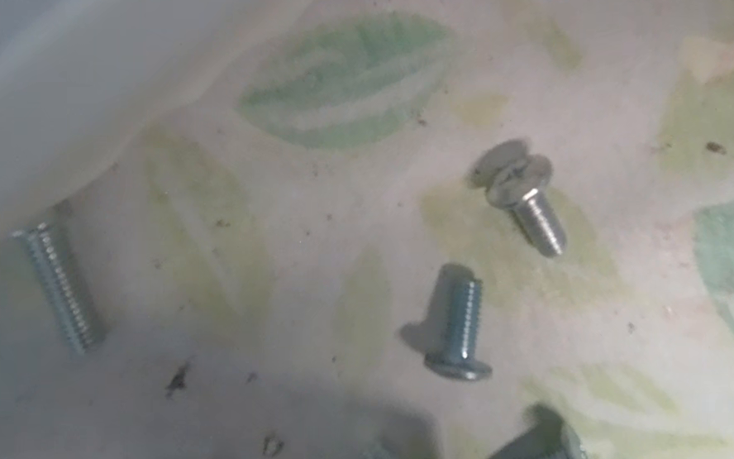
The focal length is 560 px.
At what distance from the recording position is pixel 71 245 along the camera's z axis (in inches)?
3.86

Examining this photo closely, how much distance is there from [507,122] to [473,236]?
20mm

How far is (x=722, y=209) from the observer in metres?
0.096

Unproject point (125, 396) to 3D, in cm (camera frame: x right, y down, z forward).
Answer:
(-4.1, 2.6, 10.4)

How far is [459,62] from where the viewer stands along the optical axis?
9.1 centimetres

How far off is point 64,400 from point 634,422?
0.102m

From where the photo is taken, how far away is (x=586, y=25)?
0.089 metres

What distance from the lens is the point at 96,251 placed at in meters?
0.098

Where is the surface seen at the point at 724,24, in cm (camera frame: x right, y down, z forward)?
(6.3, -3.4, 8.9)

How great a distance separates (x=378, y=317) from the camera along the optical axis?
10.1 cm

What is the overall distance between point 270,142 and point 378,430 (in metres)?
0.052

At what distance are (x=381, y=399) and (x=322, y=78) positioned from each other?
0.177 ft

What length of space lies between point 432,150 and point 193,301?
47 millimetres

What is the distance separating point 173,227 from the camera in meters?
0.098

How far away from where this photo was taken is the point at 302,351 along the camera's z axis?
10.2 centimetres

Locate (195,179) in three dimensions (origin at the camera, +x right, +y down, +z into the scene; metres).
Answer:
(-0.028, -0.008, 0.096)

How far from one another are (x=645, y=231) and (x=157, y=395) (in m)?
0.090

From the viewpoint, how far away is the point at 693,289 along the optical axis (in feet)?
0.326
